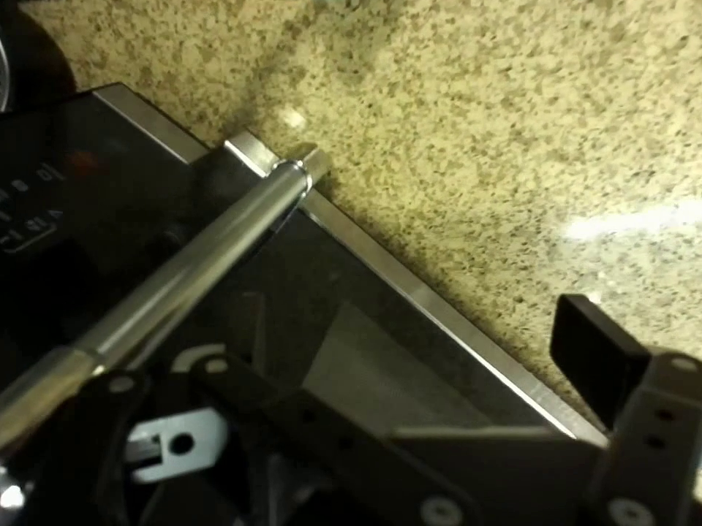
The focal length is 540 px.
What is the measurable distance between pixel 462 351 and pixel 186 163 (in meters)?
0.197

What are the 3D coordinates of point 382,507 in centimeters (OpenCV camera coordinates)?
(0.4, 3.2, 7.1)

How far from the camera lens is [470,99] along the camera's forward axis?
0.293 m

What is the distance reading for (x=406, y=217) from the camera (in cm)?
33.1

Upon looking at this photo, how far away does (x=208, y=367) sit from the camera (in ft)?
0.365

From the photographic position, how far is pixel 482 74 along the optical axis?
11.26 inches

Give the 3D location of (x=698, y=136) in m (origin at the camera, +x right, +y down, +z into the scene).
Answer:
(0.170, -0.062, 0.277)

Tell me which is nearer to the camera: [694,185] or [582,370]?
[582,370]

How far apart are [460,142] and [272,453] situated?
9.75 inches

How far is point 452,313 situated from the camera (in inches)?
13.37

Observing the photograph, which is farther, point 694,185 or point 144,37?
point 144,37

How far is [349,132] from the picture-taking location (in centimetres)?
31.6

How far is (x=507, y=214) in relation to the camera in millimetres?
316

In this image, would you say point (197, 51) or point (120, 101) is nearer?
point (120, 101)

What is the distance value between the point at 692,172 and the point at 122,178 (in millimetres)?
284

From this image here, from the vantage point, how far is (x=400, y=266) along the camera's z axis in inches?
13.21

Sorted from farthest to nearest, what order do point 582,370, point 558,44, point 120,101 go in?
point 120,101
point 558,44
point 582,370

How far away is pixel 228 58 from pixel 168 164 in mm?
79

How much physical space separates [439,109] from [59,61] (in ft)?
0.800

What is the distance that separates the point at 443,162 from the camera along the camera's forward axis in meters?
0.311

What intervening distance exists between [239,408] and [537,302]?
27.4 cm

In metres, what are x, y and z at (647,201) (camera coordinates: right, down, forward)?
(0.156, -0.033, 0.296)

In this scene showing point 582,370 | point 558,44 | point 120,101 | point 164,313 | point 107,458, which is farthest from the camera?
point 120,101
